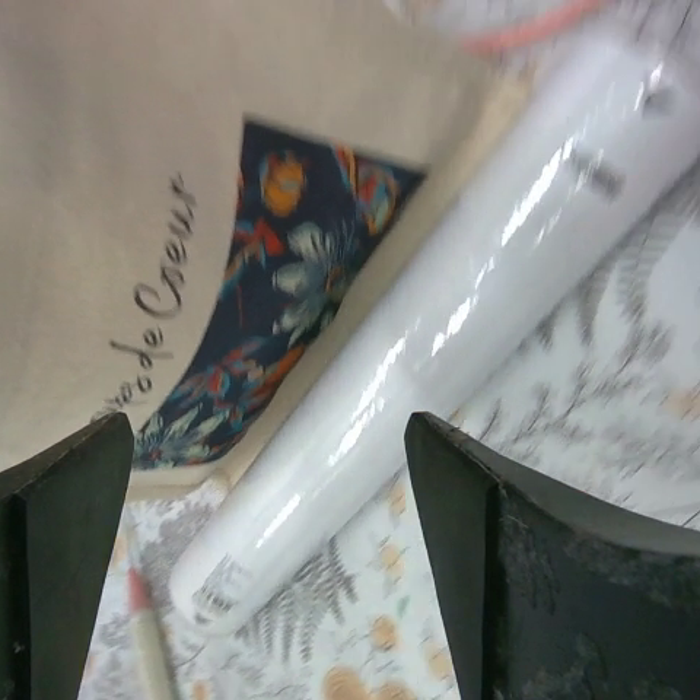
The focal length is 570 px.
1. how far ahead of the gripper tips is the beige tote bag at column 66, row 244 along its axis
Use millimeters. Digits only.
67
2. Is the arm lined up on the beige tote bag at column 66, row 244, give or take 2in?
no
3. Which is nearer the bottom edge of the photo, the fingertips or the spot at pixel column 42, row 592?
the spot at pixel column 42, row 592
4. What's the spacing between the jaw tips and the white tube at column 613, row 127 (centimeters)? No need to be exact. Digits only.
17
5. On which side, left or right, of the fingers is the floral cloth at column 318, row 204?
right
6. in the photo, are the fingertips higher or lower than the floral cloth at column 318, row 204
lower
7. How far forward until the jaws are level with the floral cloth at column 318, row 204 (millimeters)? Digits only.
139
